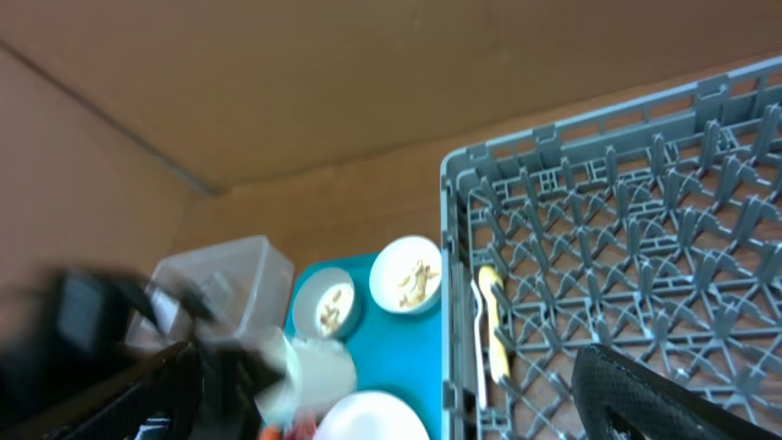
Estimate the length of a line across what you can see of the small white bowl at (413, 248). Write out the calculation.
Actual span ≈ 11.6 cm
Opposite edges: (405, 237), (405, 313)
Span in pixels = 313 − 237 = 76 px
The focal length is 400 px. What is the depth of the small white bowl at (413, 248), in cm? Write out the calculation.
Distance from the camera = focal length × actual span ÷ span in pixels = 400 × 11.6 ÷ 76 = 61.1 cm
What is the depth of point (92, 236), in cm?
88.5
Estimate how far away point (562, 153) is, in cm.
55.8
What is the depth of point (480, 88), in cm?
65.9
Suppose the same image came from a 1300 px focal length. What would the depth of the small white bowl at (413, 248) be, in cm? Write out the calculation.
Distance from the camera = focal length × actual span ÷ span in pixels = 1300 × 11.6 ÷ 76 = 198.4 cm
